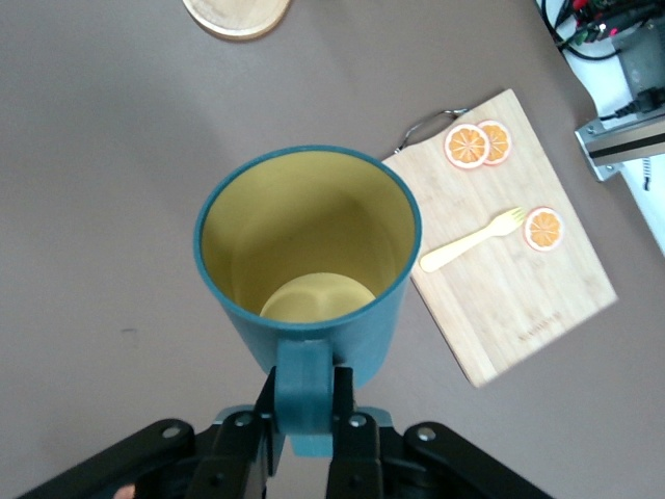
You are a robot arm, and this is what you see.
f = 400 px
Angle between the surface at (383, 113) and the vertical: 90 degrees
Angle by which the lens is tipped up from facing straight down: 6 degrees
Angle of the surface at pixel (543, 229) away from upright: 87 degrees
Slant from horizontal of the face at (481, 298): 3 degrees
